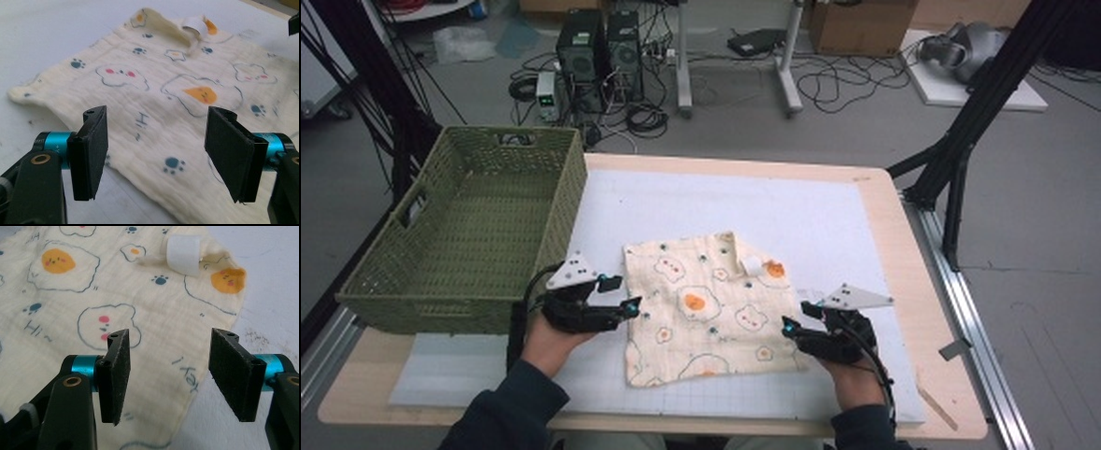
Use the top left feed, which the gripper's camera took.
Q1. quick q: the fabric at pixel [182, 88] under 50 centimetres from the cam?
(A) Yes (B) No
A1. A

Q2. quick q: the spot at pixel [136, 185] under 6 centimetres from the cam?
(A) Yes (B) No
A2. B

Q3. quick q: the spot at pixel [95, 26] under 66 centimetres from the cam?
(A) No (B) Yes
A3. B

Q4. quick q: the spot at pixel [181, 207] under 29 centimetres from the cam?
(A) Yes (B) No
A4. A

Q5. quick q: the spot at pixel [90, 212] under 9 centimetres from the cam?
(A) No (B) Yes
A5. A

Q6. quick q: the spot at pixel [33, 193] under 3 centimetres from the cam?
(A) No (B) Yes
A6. A

